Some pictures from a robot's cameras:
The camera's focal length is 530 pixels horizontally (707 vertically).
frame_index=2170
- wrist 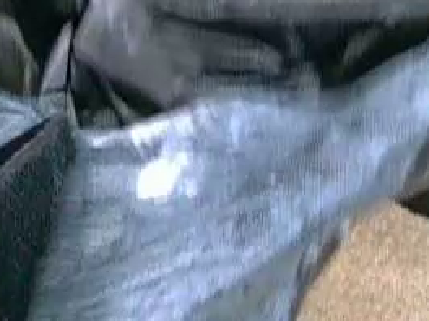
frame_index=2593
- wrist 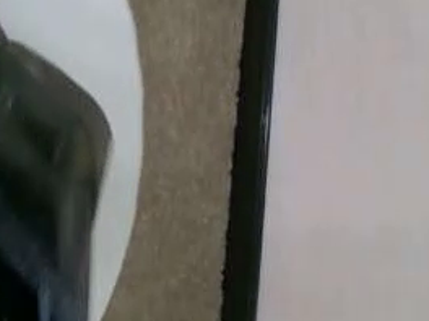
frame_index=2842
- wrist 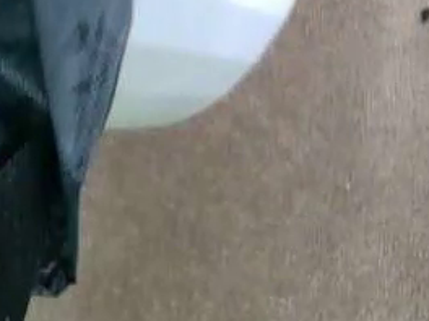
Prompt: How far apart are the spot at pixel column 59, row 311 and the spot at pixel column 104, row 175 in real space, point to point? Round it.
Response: Approx. 3 inches.

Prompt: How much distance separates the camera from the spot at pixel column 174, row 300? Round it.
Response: Approx. 15 inches.

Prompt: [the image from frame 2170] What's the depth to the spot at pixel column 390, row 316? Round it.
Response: Approx. 21 inches.

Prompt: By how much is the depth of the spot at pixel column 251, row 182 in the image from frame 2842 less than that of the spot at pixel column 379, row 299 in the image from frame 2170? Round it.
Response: 5 inches.

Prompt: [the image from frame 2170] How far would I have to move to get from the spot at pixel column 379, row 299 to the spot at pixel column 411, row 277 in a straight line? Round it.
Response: Approx. 2 inches.

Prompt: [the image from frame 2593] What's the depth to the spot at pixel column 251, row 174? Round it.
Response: Approx. 20 inches.

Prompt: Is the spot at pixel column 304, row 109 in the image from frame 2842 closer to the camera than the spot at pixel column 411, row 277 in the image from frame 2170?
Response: Yes.

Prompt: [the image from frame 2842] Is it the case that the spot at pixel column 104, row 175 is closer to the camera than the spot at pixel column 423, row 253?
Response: No.

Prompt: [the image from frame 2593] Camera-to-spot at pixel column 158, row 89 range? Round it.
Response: Approx. 19 inches.

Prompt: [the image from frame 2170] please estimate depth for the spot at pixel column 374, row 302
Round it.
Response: Approx. 21 inches.

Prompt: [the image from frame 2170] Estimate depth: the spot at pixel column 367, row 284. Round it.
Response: Approx. 22 inches.

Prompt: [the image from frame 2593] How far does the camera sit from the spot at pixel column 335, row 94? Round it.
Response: Approx. 16 inches.

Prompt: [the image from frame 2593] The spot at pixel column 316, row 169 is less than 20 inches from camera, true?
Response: Yes.

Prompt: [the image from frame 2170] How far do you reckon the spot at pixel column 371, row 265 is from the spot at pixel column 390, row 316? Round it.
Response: Approx. 2 inches.

